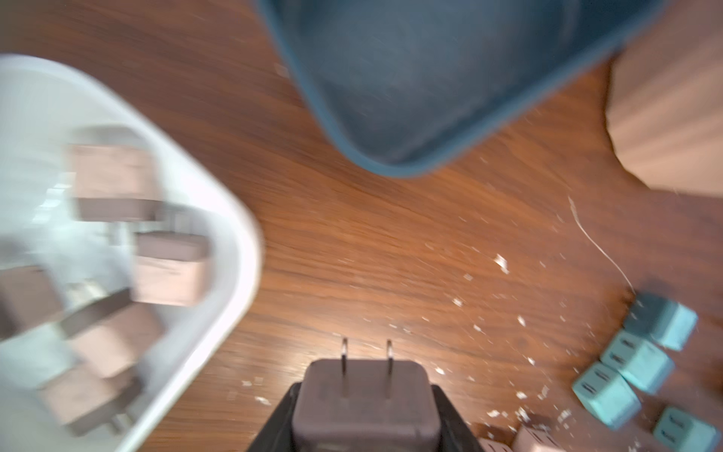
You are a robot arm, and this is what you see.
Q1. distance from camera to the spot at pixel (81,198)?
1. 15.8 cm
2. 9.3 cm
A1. 1

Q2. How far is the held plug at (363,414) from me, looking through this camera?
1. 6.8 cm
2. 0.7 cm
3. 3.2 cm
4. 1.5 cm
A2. 1

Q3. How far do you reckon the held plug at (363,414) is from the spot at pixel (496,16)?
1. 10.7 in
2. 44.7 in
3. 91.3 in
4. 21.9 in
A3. 1

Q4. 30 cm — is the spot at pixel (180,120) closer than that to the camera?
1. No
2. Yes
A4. 2

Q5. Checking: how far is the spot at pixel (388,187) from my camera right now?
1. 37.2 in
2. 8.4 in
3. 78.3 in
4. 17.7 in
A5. 2

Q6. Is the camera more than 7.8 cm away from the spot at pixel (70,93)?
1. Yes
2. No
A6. 1

